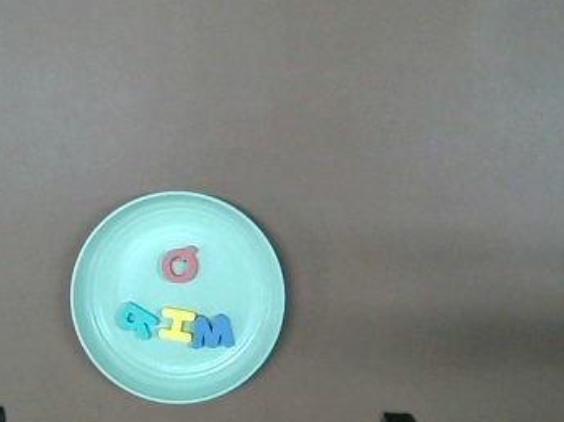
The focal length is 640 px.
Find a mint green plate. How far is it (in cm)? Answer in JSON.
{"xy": [237, 283], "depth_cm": 60.7}
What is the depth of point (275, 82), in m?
0.602
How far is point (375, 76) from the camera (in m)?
0.601
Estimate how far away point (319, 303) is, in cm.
61.2
